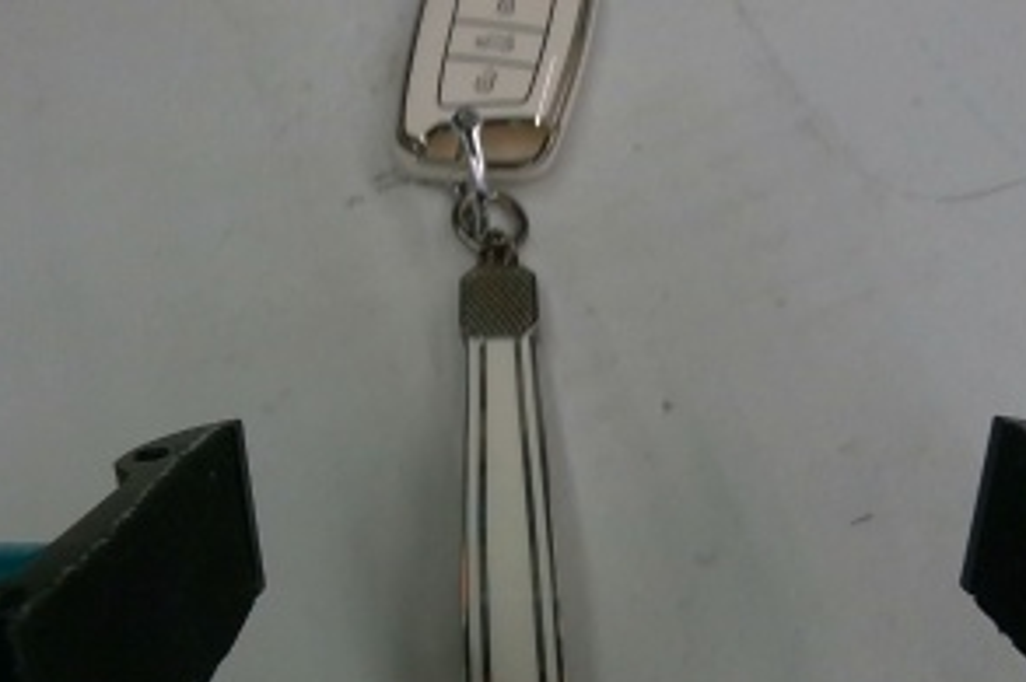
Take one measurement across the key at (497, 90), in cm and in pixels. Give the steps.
Physical span ≈ 4.0 cm
Edges: (404, 90), (572, 90)
Span in pixels = 572 − 404 = 168 px
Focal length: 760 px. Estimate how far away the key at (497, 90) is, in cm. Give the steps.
Distance = focal length × physical span ÷ span in pixels = 760 × 4.0 ÷ 168 = 18.1 cm
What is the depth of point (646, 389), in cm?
16.1
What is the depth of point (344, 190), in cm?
17.8
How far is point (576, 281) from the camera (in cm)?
17.0
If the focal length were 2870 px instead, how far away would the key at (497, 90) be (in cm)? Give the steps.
Distance = focal length × physical span ÷ span in pixels = 2870 × 4.0 ÷ 168 = 68.3 cm
